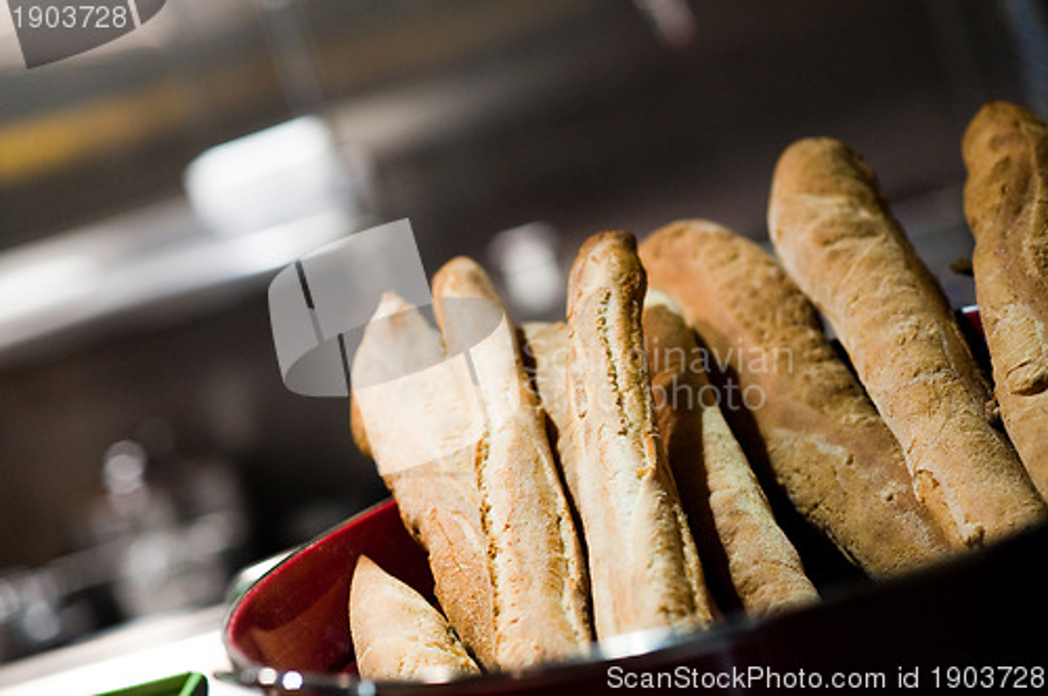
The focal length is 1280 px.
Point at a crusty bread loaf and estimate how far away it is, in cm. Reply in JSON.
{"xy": [514, 485], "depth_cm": 75.9}
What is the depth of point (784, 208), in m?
0.938
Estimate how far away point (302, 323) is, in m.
0.869
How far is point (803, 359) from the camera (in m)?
0.856
